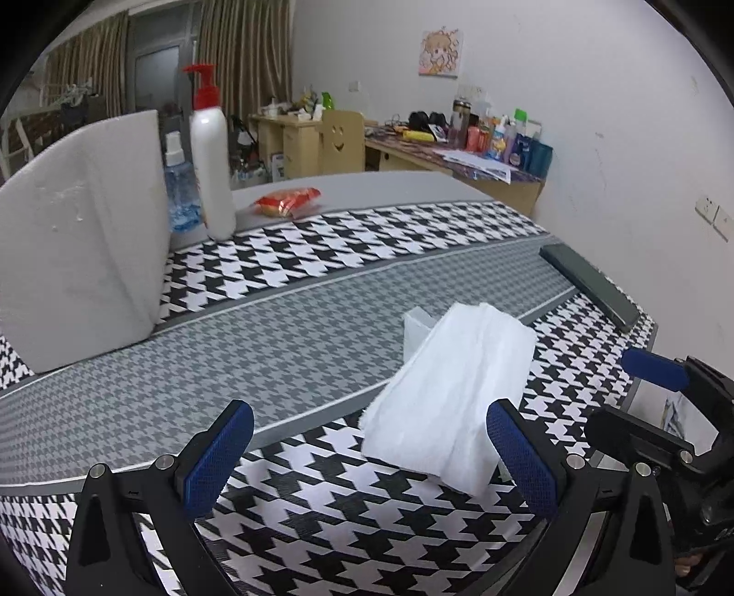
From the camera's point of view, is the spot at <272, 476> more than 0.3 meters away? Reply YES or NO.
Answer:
NO
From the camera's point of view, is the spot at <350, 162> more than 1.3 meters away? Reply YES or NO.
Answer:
NO
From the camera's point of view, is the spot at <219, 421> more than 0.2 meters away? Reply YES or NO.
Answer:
NO
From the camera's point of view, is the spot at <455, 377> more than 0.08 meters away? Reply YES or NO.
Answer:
YES
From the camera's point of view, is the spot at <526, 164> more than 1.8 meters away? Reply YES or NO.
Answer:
NO
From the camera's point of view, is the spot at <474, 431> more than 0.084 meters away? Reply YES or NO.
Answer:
YES
